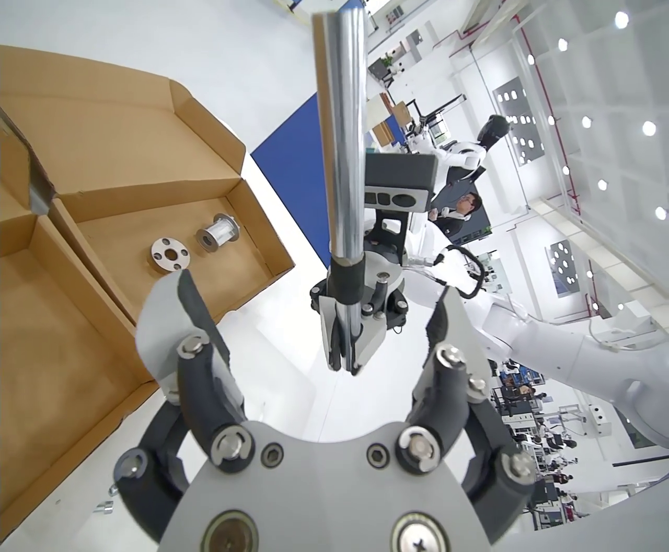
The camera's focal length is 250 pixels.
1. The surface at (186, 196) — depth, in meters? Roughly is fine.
About 0.43 meters
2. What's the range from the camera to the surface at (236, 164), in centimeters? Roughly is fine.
About 49 centimeters
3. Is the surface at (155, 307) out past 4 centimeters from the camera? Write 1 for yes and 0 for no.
1
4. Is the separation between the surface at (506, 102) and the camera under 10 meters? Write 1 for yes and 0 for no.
1
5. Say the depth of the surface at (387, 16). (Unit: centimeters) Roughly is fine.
About 498 centimeters
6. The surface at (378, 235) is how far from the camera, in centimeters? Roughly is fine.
About 27 centimeters
